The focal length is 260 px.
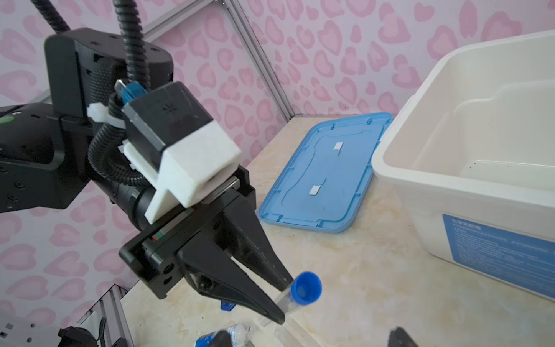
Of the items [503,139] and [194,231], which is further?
[503,139]

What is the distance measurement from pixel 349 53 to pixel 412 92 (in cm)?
17.8

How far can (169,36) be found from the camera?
2.458ft

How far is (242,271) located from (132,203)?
0.322ft

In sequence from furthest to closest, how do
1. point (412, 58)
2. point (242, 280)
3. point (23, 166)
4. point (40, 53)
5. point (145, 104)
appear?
point (40, 53)
point (412, 58)
point (23, 166)
point (242, 280)
point (145, 104)

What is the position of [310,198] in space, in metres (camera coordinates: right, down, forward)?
(0.074, 0.053, 0.549)

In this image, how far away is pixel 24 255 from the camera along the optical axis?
643 mm

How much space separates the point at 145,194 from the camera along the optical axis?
203 millimetres

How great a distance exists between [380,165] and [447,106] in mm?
174

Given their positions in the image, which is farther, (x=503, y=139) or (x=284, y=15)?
(x=284, y=15)

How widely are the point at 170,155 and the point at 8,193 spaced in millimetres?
175

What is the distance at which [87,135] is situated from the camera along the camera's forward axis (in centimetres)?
21.4

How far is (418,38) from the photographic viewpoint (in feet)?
1.64

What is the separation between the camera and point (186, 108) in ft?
0.42

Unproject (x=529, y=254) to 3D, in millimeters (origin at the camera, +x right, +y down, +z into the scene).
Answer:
(225, 68, 200)

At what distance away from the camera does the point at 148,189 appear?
20.4 cm

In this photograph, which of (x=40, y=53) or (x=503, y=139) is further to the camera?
(x=40, y=53)

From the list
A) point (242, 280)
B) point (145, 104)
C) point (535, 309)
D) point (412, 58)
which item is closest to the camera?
point (145, 104)

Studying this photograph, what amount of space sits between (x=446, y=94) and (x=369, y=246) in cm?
23.6

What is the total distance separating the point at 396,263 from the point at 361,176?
7.88 inches

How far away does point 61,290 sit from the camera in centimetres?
68.8

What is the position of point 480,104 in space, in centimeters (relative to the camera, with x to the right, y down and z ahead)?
(29.0, -9.1, 34.4)

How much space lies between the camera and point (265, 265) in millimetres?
185
